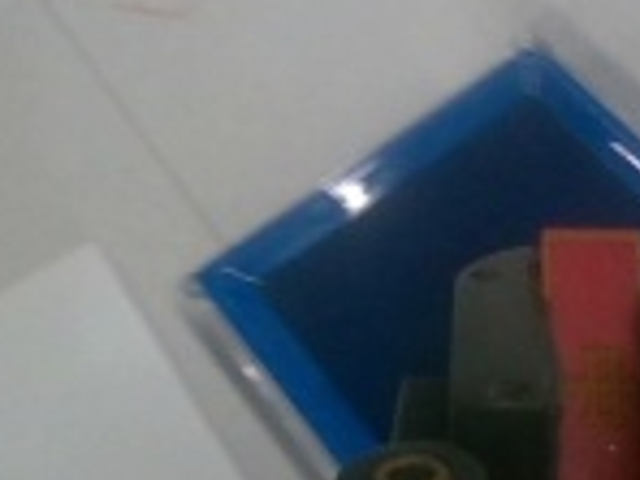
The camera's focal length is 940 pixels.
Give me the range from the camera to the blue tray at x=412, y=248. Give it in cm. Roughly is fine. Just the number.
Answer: 17
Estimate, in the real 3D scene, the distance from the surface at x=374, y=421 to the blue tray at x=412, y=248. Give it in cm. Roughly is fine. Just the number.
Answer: 3
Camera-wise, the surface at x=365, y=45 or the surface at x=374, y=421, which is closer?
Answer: surface at x=374, y=421
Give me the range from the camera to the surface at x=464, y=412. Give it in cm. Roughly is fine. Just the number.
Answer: 8
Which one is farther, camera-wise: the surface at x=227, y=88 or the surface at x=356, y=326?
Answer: surface at x=227, y=88
